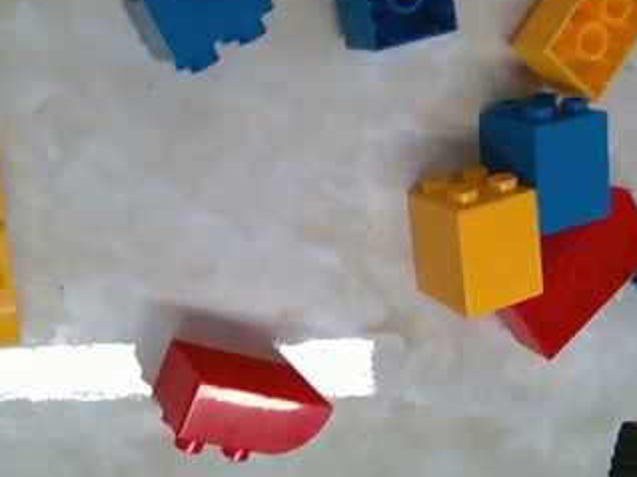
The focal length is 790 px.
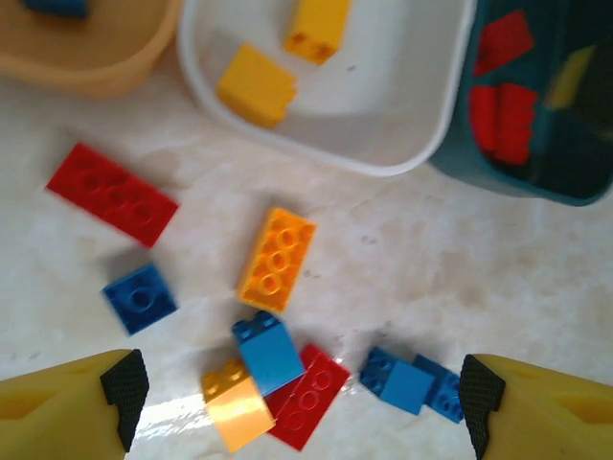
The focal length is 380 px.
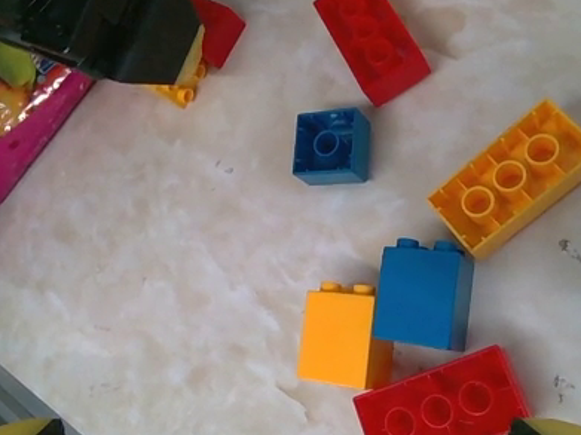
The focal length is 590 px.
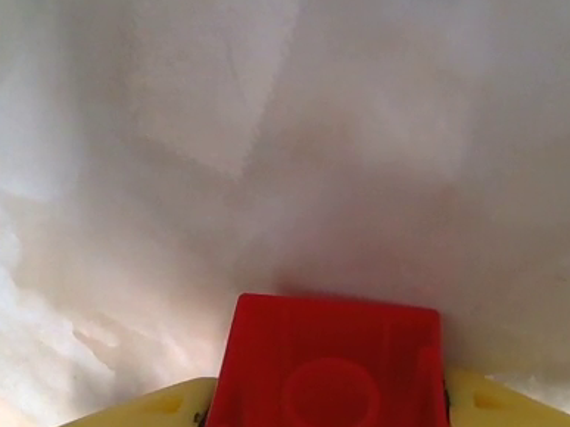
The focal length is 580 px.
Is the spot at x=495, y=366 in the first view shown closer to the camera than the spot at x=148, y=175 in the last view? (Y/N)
N
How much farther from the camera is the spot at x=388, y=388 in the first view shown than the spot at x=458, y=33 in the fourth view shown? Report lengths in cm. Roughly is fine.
24
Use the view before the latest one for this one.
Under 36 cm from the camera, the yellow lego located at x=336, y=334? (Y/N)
Y
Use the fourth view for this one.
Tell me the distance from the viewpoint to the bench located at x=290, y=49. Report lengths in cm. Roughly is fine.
7
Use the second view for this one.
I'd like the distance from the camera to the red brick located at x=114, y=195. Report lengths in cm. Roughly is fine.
21
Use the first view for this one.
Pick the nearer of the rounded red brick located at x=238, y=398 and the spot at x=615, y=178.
rounded red brick located at x=238, y=398
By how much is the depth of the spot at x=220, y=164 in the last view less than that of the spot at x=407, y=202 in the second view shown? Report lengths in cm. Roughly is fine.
22
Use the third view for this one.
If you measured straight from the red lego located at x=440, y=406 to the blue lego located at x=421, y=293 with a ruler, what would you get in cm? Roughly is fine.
4
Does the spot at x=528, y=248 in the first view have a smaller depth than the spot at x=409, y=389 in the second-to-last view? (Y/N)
N
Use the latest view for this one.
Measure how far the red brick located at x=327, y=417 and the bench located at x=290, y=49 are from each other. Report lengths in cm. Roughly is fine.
5
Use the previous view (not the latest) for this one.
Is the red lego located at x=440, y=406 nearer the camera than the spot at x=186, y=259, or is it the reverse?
red lego located at x=440, y=406
